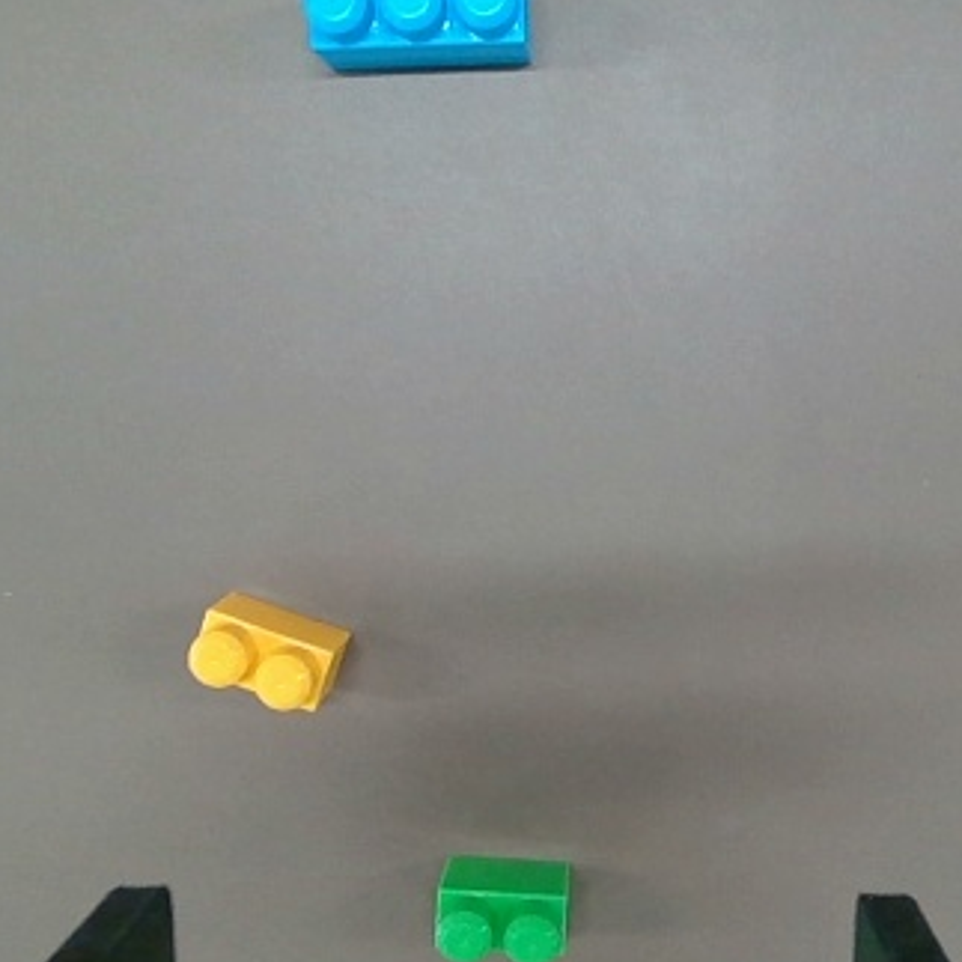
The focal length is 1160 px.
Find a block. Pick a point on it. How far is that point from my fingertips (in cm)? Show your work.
Where the fingertips would meet: pixel (520, 919), depth ≈ 16.4 cm
Block: pixel (415, 16), depth ≈ 48.6 cm
Forward = object depth - fingertip depth = 48.6 - 16.4 = 32.2 cm
Right of the fingertips ≈ -6.5 cm
Down from the fingertips ≈ -26.0 cm
Distance = √(forward² + right² + down²) = √(32.2² + (-6.5)² + (-26.0)²) = 41.9 cm
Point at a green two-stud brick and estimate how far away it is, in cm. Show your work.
Pixel: (507, 903)
Edge pixels: (439, 909), (567, 915)
Apparent span = √((567 - 439)² + (915 - 909)²) = 128 px
True span ≈ 6.1 cm
Distance = focal length · true span / apparent span = 1160 · 6.1 / 128 = 55.3 cm
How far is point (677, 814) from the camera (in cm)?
58.3
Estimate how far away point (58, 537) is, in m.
0.563
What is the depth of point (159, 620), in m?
0.569
